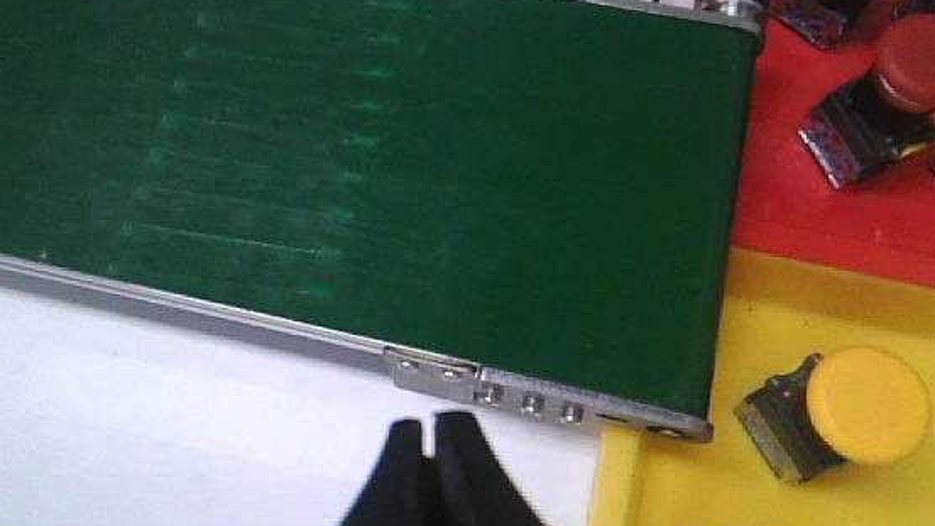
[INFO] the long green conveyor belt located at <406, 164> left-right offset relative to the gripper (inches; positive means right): -0.5
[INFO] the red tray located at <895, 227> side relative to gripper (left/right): right
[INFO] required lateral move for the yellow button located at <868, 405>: right
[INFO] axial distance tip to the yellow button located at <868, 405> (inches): 5.4
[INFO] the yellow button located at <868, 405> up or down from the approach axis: down
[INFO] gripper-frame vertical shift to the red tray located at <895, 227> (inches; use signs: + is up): -1.8
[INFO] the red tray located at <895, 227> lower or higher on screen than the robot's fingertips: higher
